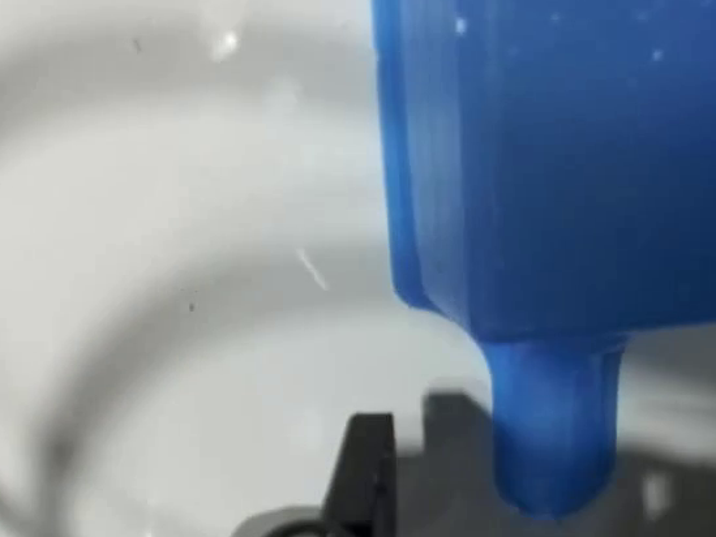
The spot at 85,519 and the spot at 196,415: distance?
a) 5 mm b) 16 mm c) 30 mm d) 9 mm
c) 30 mm
Is the camera more than 300 mm away from the spot at 579,3?
a) Yes b) No
b) No
Could you work out the distance between the spot at 616,493 and the spot at 61,64?
a) 135 mm b) 76 mm
a) 135 mm
From the camera, how far is the spot at 393,387?
a) 110 mm b) 186 mm
b) 186 mm
What's the depth to the spot at 85,519?
a) 87 mm b) 189 mm
b) 189 mm
Tell me which of the spot at 616,493 and the spot at 61,64 sits nearer to the lens.
a) the spot at 616,493 b) the spot at 61,64
b) the spot at 61,64
Work out how far the spot at 196,415 is from the camera's viewpoint.
a) 301 mm b) 184 mm
b) 184 mm
